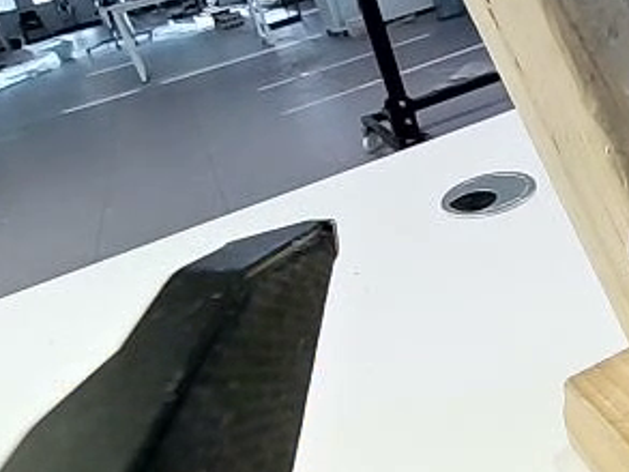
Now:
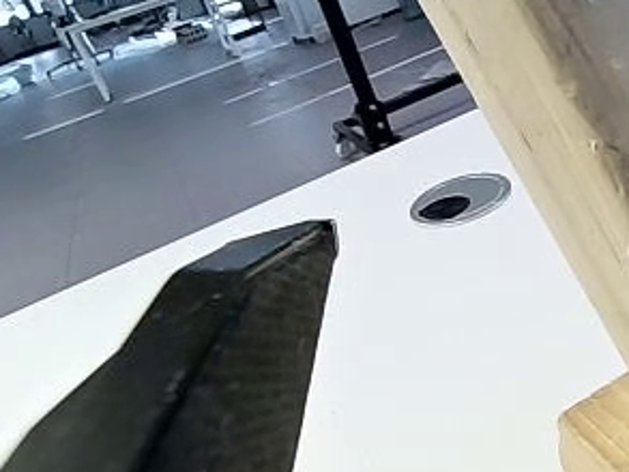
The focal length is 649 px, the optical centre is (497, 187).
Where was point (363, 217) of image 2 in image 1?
[388, 209]
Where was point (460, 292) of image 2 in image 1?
[483, 277]
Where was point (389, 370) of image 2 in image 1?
[418, 339]
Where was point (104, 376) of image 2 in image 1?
on the gripper
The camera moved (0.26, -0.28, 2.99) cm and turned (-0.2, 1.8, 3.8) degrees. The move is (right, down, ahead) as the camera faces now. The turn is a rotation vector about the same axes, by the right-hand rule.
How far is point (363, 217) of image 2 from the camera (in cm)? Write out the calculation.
Same point in image 1: (388, 209)
Lens distortion: small
With the camera's turn undone = (388, 209) rotated by (0.2, -1.8, -3.8) degrees = (369, 215)
Disparity in x = 369 - 363 = 6 px, too small to triangulate
Depth ≈ 37.2 cm
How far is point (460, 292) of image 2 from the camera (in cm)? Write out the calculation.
Same point in image 1: (483, 277)
Lens distortion: small
With the camera's turn undone = (483, 277) rotated by (0.2, -1.8, -3.8) degrees = (469, 276)
Disparity in y = 276 - 292 = -16 px
Pixels from centre = 276 - 187 = 89 px
Depth = (focal length · move down - pixels from centre · move ahead) / disparity = (649 · (-0.28) - 89 · 2.99) / (-16) = (-181.72 - 266.11) / (-16) = -447.83 / (-16) = 28.0 cm
